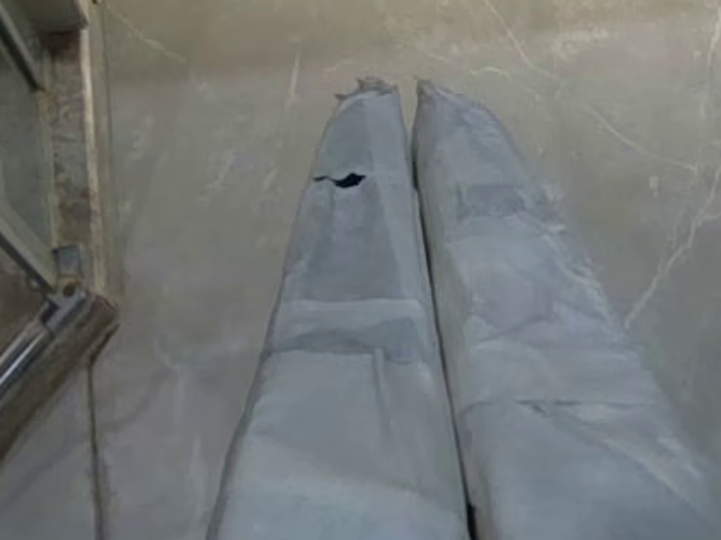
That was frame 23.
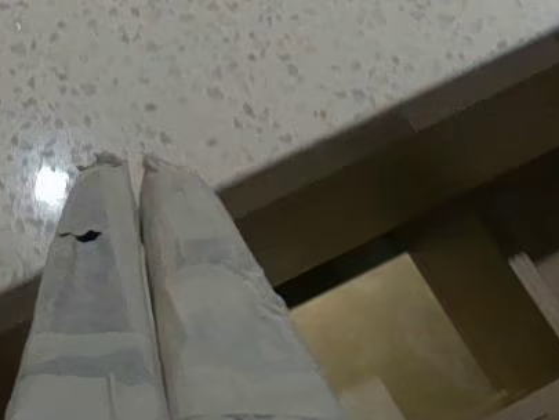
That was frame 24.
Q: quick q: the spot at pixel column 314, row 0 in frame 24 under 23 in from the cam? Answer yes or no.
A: yes
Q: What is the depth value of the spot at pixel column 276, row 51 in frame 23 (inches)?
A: The camera is 28.3 in from the spot at pixel column 276, row 51 in frame 23.
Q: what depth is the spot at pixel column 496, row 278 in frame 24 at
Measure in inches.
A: That's 31.5 in.
